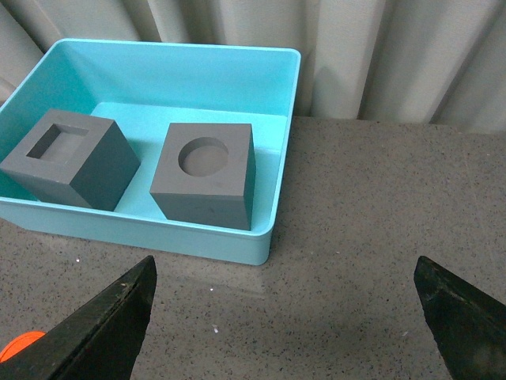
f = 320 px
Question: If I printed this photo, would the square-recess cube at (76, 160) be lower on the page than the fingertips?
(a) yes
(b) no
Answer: (b)

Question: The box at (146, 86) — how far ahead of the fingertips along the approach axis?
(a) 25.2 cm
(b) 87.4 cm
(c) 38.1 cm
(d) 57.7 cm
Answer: (c)

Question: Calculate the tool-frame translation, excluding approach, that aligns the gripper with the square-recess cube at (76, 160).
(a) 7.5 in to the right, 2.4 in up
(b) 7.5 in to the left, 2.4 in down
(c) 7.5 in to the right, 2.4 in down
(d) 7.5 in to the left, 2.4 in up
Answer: (b)

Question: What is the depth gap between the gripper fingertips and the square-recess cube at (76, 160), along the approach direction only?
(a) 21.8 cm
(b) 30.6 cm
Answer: (a)

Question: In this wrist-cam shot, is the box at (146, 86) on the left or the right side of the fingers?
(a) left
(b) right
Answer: (a)

